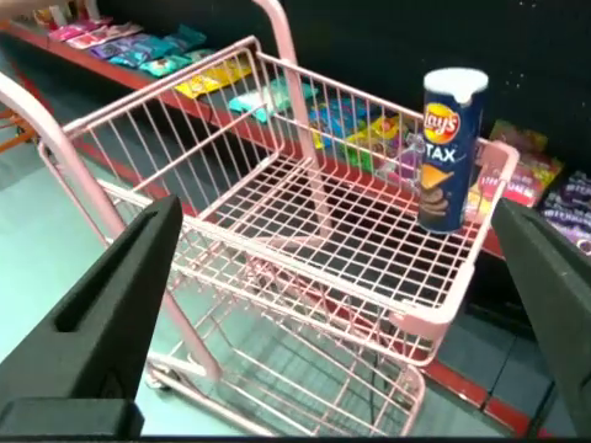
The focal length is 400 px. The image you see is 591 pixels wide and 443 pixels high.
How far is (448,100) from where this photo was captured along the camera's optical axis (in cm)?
43.7

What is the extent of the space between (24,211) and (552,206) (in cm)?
181.5

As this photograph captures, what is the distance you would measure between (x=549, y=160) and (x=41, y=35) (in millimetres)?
1672

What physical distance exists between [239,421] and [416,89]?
85.9 centimetres

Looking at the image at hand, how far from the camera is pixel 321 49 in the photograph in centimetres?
104.1

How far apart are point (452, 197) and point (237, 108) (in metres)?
0.626

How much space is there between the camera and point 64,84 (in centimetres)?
209.8

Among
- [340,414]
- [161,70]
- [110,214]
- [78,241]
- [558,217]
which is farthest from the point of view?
[78,241]

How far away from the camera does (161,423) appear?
3.037 ft

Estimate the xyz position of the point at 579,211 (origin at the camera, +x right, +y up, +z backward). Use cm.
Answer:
(51.0, 1.9, -68.8)

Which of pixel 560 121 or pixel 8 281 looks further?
pixel 8 281

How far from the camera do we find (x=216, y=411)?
931 millimetres

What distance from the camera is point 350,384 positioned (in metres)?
0.938

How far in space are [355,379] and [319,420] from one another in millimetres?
128

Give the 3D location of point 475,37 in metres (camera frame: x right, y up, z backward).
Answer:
(0.369, 0.375, -0.796)

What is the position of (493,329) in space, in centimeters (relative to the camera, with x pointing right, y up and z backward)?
(49.5, -27.0, -96.4)

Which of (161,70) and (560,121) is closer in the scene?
(560,121)

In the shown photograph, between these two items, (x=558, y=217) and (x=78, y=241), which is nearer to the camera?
(x=558, y=217)

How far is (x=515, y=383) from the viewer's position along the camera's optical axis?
0.878 metres

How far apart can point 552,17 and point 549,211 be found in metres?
0.351

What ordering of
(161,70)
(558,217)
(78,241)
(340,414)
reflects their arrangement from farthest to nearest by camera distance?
(78,241) → (161,70) → (340,414) → (558,217)

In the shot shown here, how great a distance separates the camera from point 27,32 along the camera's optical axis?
1515mm

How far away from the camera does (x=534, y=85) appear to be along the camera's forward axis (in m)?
0.776
